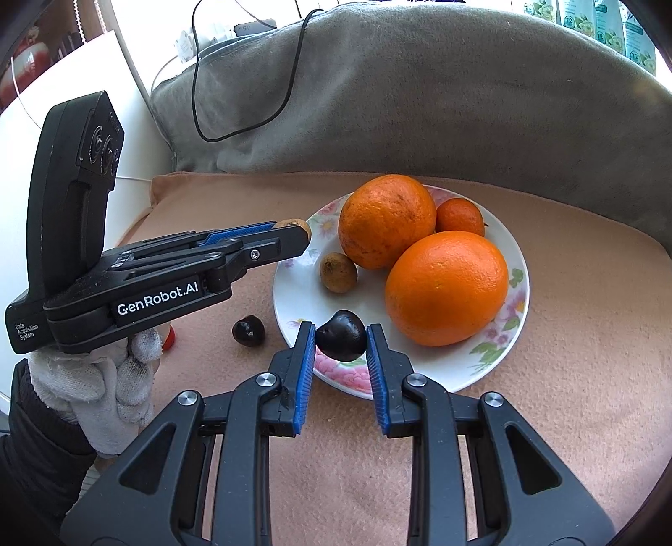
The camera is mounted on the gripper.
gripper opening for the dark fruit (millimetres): 23
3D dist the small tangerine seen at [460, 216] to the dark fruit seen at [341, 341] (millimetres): 114
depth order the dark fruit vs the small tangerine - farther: small tangerine
